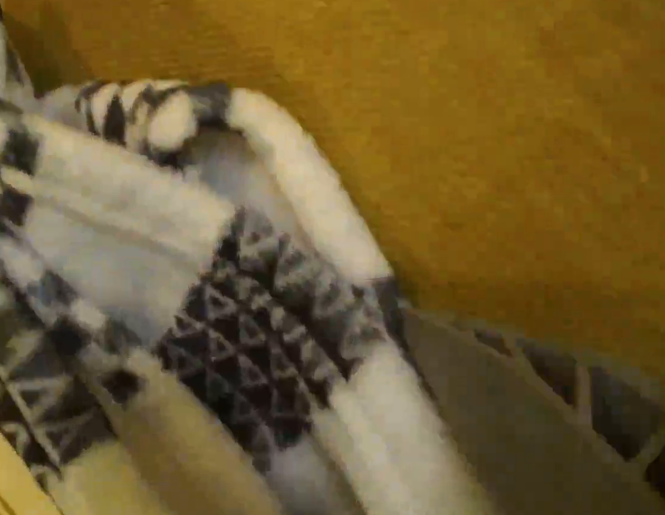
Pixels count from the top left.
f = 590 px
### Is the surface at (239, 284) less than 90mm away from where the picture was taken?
No

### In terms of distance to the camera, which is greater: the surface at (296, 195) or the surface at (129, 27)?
surface at (129, 27)

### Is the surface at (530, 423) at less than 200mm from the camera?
Yes

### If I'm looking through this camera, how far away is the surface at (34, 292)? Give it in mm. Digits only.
121

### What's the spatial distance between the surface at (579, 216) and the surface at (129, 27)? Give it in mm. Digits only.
129

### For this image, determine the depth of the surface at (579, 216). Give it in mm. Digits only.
108

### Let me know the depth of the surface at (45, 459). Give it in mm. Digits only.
117

